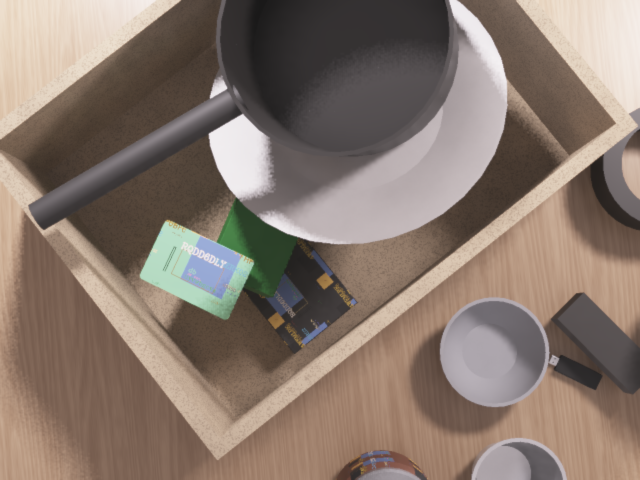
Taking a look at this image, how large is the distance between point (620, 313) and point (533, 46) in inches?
10.42

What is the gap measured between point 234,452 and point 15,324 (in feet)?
0.74

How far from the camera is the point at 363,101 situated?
2.976 feet

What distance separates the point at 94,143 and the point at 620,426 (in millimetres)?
530

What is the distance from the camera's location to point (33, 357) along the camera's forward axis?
1.03 m

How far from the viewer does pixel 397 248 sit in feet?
3.38

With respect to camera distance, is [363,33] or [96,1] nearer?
[363,33]

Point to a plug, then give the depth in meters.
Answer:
[576,371], 1.019 meters

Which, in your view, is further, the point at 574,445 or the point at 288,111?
the point at 574,445

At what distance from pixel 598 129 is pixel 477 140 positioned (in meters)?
0.10

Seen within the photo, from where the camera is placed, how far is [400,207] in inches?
34.73

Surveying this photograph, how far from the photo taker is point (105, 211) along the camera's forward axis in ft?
3.39

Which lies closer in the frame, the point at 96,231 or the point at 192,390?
the point at 192,390

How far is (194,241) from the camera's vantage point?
0.96 meters

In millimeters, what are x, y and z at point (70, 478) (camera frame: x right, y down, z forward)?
(-219, 209, 1020)

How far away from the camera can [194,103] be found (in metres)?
1.04

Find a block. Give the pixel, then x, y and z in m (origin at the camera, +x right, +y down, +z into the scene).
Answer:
(601, 341), at (0.242, 0.087, 0.996)

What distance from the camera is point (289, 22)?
0.92 m

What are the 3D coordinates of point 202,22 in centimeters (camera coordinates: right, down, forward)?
(-9.8, -18.1, 96.5)
